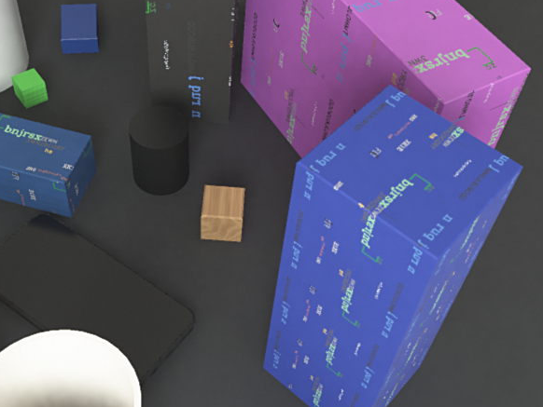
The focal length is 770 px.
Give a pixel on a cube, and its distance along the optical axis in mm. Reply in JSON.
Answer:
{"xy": [222, 213], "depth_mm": 530}

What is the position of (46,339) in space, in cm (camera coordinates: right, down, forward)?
(-11.0, 6.6, 37.7)

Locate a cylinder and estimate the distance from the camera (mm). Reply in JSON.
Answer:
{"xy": [160, 150], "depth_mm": 532}

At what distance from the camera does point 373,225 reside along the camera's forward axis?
1.064ft

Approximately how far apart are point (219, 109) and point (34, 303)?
20.9 centimetres

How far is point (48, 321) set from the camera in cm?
49.1

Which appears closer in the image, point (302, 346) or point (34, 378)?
point (34, 378)

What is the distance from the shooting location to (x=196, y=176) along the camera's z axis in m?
0.58

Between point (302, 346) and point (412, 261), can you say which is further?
point (302, 346)

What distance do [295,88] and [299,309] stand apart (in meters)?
0.21

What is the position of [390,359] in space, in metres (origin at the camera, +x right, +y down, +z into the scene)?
(0.058, 0.077, 0.379)

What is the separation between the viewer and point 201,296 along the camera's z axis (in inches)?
20.52

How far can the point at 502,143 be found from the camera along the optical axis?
0.63 meters

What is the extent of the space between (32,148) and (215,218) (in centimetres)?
13.6

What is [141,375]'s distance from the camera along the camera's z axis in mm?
474

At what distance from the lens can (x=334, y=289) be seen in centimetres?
37.6

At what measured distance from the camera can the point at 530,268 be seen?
21.95 inches

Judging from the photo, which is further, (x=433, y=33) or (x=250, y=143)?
(x=250, y=143)

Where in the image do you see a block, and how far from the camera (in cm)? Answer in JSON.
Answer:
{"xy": [79, 28], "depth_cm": 65.4}

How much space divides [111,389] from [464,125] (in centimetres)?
24.9
